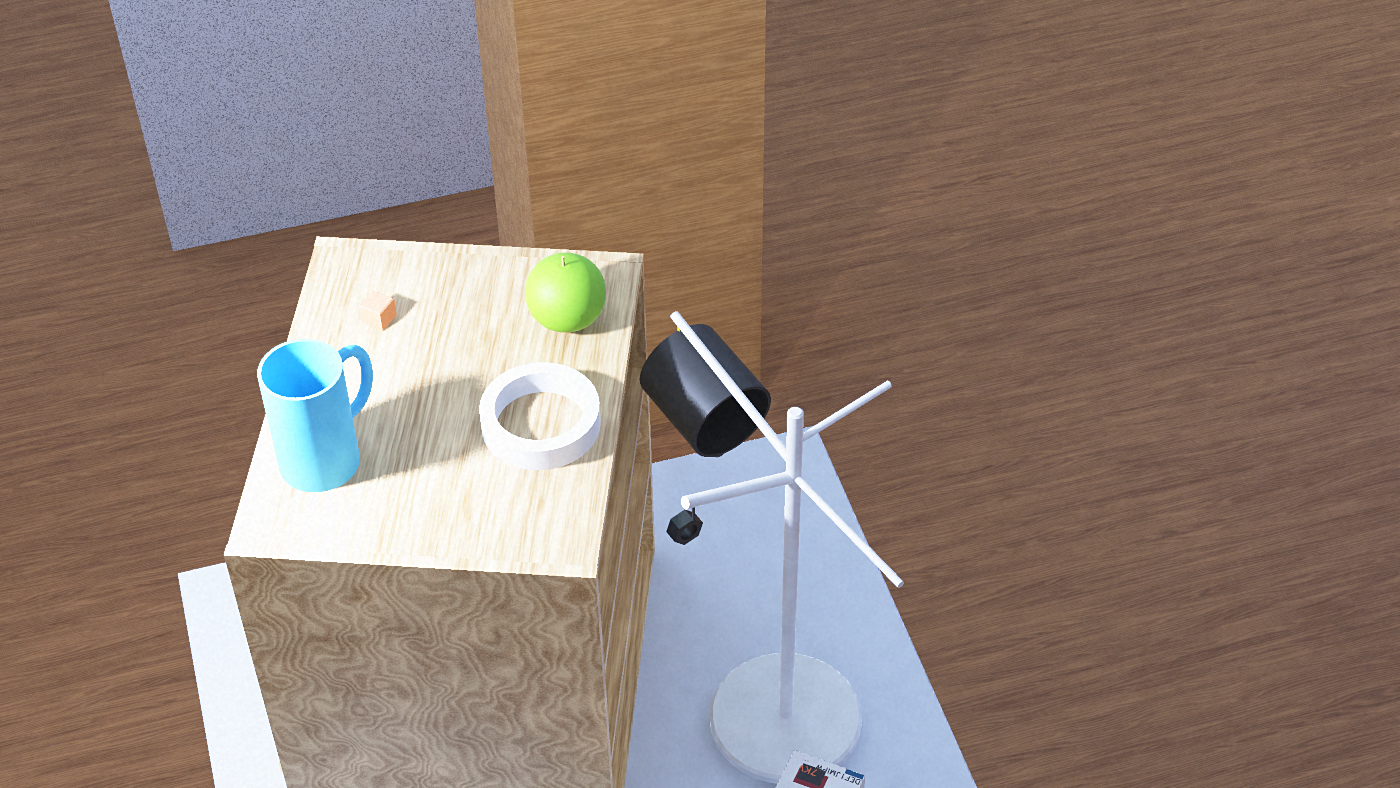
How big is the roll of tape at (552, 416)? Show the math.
True size ≈ 10.0 cm
Opposite edges: (480, 416), (599, 416)
Size in the image = 599 - 480 = 119 px
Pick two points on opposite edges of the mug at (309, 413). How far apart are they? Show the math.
True size ≈ 12.7 cm
Opposite edges: (299, 489), (320, 341)
Size in the image = √((320 - 299)² + (489 - 341)²) = 149 px
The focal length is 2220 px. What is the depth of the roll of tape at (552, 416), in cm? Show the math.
Distance from the camera = focal length · true size / size in the image = 2220 · 10.0 / 119 = 186.6 cm
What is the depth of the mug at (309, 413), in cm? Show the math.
Distance from the camera = focal length · true size / size in the image = 2220 · 12.7 / 149 = 189.2 cm
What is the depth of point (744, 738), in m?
2.164
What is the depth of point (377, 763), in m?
2.003
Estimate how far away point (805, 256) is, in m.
3.820
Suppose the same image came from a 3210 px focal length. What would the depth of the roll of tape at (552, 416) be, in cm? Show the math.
Distance from the camera = focal length · true size / size in the image = 3210 · 10.0 / 119 = 269.7 cm
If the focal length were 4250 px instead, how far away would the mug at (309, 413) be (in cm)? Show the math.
Distance from the camera = focal length · true size / size in the image = 4250 · 12.7 / 149 = 362.2 cm
